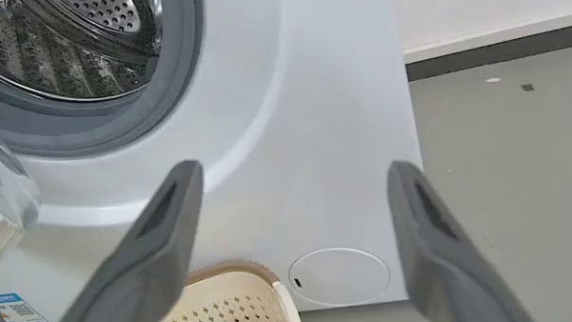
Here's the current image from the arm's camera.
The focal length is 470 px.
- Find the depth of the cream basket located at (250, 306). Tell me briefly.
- The cream basket located at (250, 306) sits 54.1 centimeters from the camera.
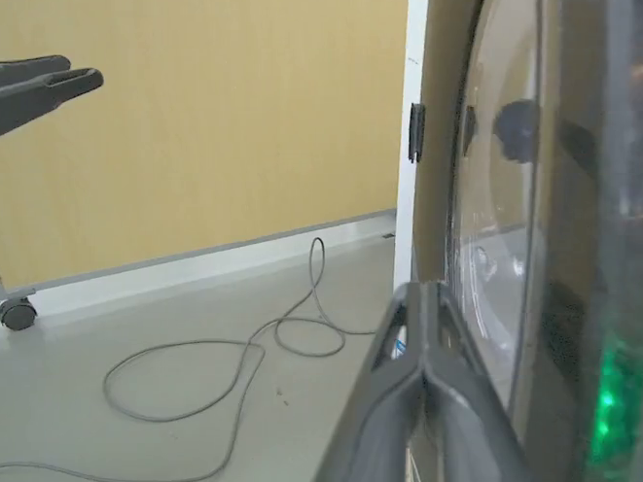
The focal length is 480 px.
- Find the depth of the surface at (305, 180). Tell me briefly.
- The surface at (305, 180) sits 122.4 centimeters from the camera.
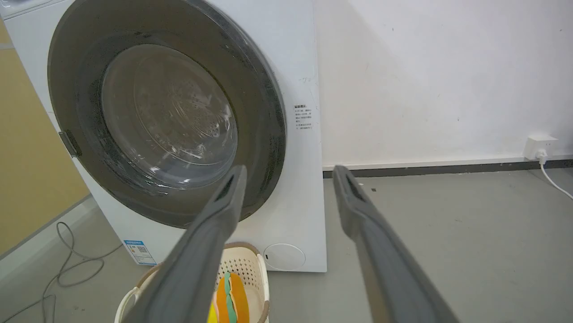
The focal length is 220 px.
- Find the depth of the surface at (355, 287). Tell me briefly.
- The surface at (355, 287) sits 58.3 centimeters from the camera.
